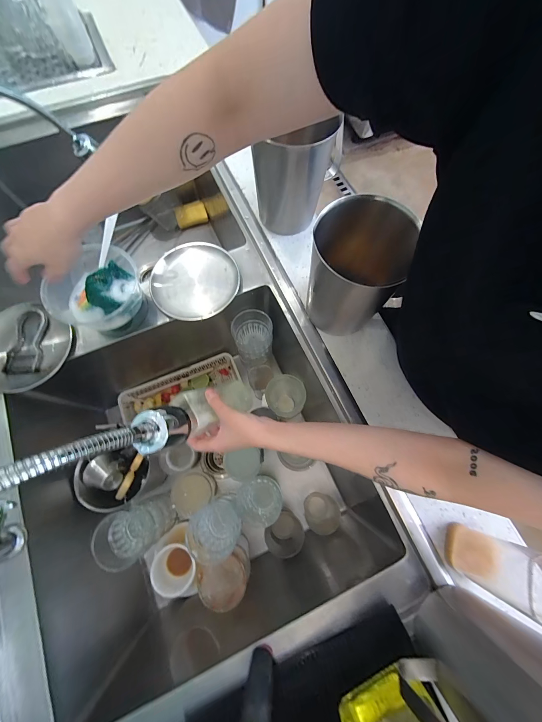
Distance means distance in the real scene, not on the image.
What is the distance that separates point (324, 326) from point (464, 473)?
0.29 meters

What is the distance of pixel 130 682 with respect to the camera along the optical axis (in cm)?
43.2

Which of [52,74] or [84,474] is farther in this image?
[52,74]

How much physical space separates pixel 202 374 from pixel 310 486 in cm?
42.0

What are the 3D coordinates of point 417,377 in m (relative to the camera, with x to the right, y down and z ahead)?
(0.207, 0.024, 0.379)

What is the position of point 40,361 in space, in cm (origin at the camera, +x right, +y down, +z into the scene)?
(-40.1, 0.1, 46.8)

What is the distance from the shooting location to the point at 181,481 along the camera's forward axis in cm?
59.4

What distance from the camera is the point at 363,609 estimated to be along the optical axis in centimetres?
36.5

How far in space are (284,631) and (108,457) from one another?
43.1cm

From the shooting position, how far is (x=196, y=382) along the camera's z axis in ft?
2.42

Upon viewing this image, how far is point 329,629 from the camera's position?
0.36 meters

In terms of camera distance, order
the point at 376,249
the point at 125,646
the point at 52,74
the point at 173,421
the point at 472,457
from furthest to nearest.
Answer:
the point at 52,74 → the point at 125,646 → the point at 376,249 → the point at 173,421 → the point at 472,457

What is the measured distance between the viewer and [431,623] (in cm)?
33.6

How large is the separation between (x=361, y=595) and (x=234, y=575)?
0.30m

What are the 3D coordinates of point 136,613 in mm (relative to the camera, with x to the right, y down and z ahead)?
(-282, 528, 562)

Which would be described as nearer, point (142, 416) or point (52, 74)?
point (142, 416)

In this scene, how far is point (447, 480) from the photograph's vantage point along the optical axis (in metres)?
0.26

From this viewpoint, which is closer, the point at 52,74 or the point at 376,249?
the point at 376,249

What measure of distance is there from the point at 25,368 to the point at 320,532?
645 millimetres

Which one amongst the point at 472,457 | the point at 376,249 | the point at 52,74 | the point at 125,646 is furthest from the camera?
the point at 52,74

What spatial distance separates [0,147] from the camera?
2.043 ft

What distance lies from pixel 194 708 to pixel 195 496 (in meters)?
0.29

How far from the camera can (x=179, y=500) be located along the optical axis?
576 mm
